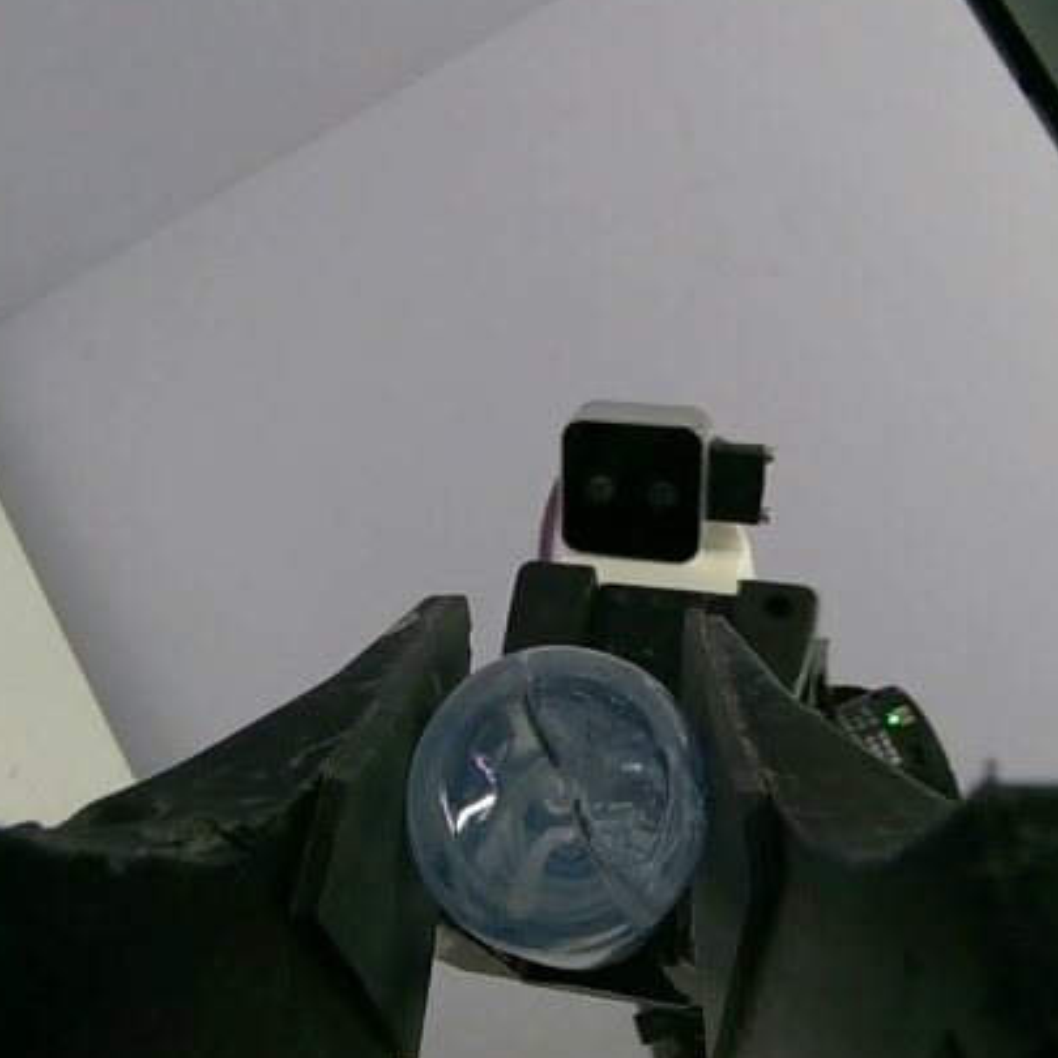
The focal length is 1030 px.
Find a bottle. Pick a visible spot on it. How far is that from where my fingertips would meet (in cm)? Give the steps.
Where the fingertips would meet: pixel (569, 631), depth ≈ 14.9 cm
Bottle: pixel (555, 779), depth ≈ 10.9 cm
Forward = object depth - fingertip depth = 10.9 - 14.9 = -4.0 cm
Right of the fingertips ≈ 0.0 cm
Down from the fingertips ≈ 1.1 cm
Distance = sqrt(forward^2 + right^2 + down^2) = sqrt((-4.0)^2 + 0.0^2 + 1.1^2) = 4.1 cm
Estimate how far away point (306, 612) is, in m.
0.819
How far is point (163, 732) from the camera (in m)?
0.819
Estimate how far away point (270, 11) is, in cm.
68.7
